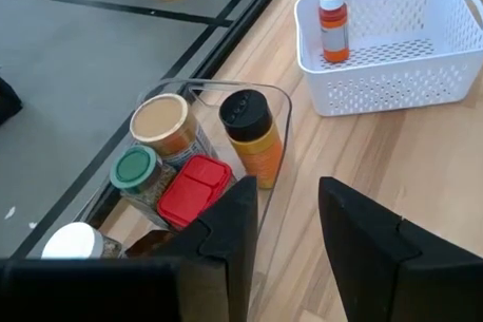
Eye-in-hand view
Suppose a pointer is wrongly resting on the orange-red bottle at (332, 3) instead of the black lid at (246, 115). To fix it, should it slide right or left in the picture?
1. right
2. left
2. left
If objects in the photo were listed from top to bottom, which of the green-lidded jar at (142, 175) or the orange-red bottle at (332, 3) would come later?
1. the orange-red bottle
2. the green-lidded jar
2. the green-lidded jar
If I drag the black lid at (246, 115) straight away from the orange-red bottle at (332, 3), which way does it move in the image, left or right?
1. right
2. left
2. left
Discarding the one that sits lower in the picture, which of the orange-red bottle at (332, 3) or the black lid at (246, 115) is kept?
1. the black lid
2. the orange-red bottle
2. the orange-red bottle
